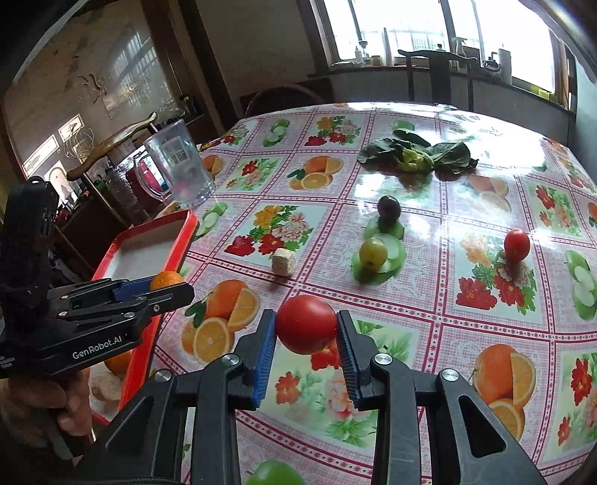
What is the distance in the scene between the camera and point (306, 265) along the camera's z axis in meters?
0.22

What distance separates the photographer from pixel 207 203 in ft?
1.18

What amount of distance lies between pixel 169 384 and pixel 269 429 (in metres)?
0.10

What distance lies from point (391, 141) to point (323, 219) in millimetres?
194

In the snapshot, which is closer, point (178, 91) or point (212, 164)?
point (212, 164)

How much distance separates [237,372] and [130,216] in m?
0.84

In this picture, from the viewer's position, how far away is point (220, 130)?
1513 mm

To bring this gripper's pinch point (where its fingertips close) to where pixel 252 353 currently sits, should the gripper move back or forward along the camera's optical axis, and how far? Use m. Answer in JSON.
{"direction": "back", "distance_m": 0.046}

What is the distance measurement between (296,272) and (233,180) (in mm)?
261

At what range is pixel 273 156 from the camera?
1.290ft

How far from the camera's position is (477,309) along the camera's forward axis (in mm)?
145

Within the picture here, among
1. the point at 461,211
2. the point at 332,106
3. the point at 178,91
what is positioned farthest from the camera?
the point at 178,91

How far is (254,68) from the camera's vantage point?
1275 mm

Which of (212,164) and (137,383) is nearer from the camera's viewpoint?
(137,383)

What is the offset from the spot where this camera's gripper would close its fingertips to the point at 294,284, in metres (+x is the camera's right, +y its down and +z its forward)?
(-0.010, -0.011, 0.079)

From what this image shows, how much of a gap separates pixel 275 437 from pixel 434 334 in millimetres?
138

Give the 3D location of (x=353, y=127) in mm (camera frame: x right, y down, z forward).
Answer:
(89, -233, 362)

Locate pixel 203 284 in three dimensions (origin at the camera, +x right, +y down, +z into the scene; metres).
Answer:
(-0.112, 0.030, 0.236)

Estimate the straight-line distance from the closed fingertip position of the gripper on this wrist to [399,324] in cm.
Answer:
7.9

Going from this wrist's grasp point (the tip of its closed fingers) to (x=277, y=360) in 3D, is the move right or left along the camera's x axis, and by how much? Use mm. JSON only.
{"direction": "left", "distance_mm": 21}

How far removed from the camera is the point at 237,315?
0.20 m

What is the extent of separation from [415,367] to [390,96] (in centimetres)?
153.4

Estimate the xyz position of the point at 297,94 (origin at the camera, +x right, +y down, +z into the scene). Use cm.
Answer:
(-4.6, -118.0, 136.4)

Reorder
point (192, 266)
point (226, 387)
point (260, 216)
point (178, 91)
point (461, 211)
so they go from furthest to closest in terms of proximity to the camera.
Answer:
point (178, 91) > point (260, 216) > point (192, 266) > point (461, 211) > point (226, 387)

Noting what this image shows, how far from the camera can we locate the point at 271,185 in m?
0.34

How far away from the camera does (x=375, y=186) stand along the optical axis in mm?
274

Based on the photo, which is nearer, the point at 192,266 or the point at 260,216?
the point at 192,266
